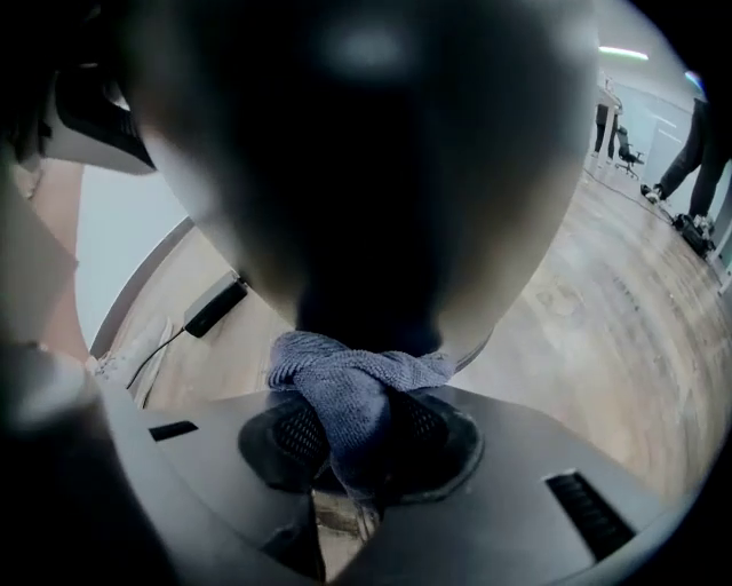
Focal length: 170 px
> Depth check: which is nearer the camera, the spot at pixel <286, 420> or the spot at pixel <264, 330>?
the spot at pixel <286, 420>
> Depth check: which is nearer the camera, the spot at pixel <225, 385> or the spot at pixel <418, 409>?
the spot at pixel <418, 409>
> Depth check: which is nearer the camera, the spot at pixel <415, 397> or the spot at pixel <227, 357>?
the spot at pixel <415, 397>
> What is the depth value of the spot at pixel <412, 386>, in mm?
80 millimetres
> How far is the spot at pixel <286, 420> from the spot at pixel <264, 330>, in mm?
172 millimetres
